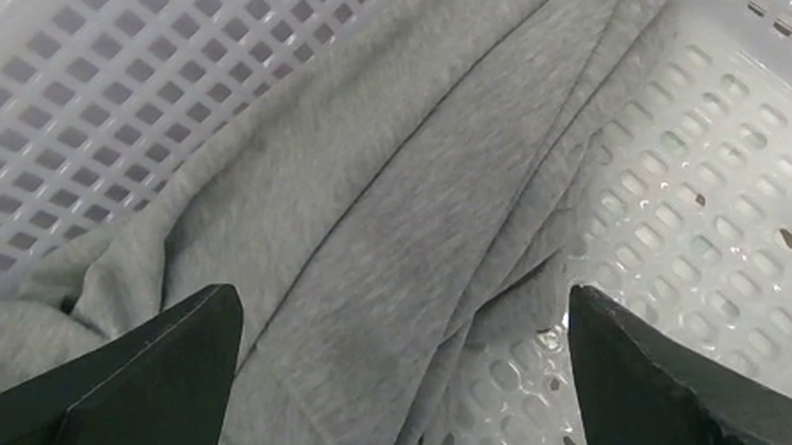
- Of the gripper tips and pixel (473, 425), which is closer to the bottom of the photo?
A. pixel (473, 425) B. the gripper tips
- A
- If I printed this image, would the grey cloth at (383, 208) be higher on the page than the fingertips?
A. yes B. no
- A
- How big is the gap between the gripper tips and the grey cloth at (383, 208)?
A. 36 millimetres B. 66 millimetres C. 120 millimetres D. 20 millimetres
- B
